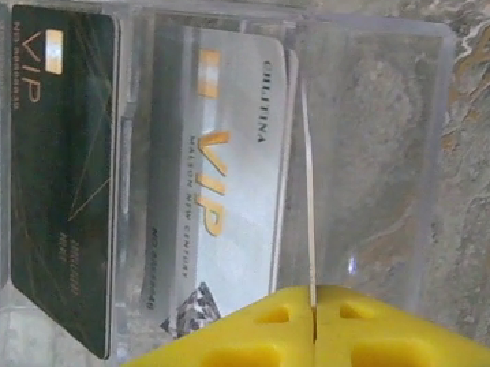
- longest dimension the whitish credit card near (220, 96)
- Approximately 2.4 inches
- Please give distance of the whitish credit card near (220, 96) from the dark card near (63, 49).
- Approximately 1.7 inches
